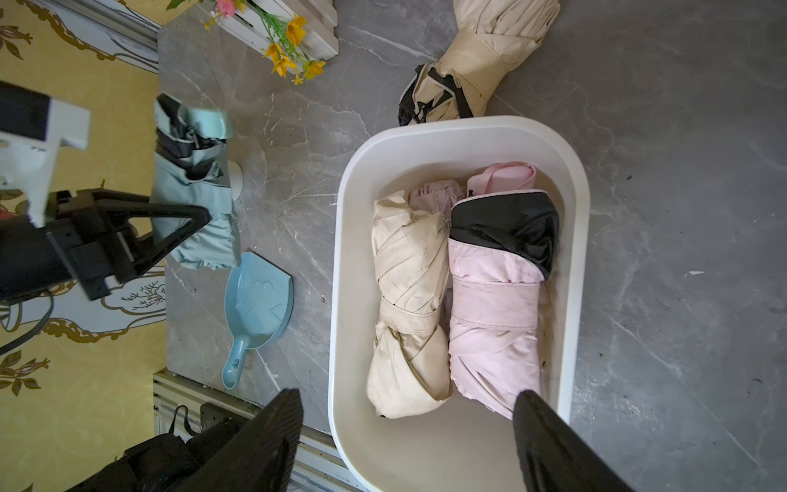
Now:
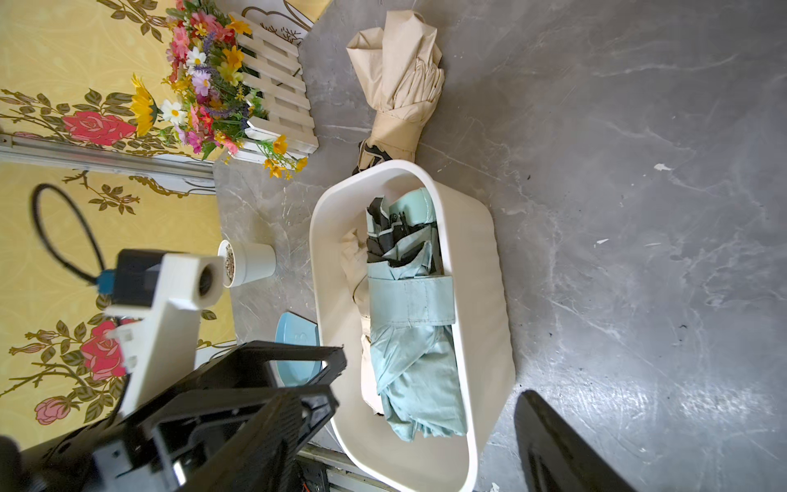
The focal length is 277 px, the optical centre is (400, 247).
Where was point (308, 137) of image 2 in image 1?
[328, 36]
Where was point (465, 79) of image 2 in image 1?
[580, 31]
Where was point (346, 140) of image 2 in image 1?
[384, 57]
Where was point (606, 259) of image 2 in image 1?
[693, 292]
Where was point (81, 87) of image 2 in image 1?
out of view
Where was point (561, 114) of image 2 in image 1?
[695, 114]
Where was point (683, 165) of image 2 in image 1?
out of view
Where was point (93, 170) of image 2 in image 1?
out of view
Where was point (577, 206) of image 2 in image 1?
[679, 227]
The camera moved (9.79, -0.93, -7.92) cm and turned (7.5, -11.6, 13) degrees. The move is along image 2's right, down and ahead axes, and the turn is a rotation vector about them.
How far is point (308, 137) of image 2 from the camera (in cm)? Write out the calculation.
Same point in image 1: (328, 36)
Lens distortion: small, but non-square pixels can throw off triangulation
Estimated depth ≈ 49.6 cm
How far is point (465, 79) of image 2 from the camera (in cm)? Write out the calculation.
Same point in image 1: (580, 31)
Lens distortion: small, but non-square pixels can throw off triangulation
Estimated depth ≈ 32.7 cm
